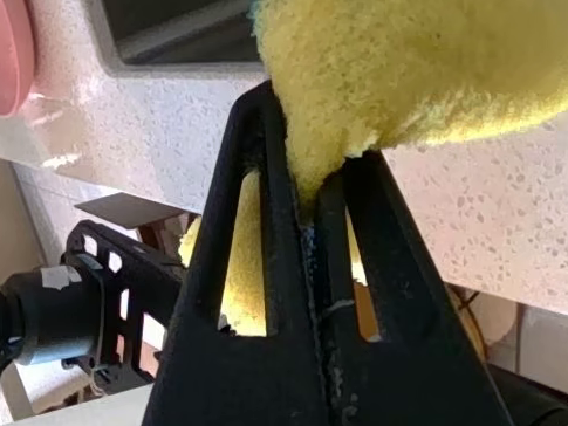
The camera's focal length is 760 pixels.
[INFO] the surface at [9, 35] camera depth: 24.2 in.
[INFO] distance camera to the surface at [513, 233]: 12.7 in.
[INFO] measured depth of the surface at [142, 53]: 21.9 in.
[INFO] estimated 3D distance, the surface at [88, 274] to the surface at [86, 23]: 10.7 in.
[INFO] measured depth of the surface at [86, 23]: 21.6 in.
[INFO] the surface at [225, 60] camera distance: 18.5 in.
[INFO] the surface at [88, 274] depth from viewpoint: 28.6 in.
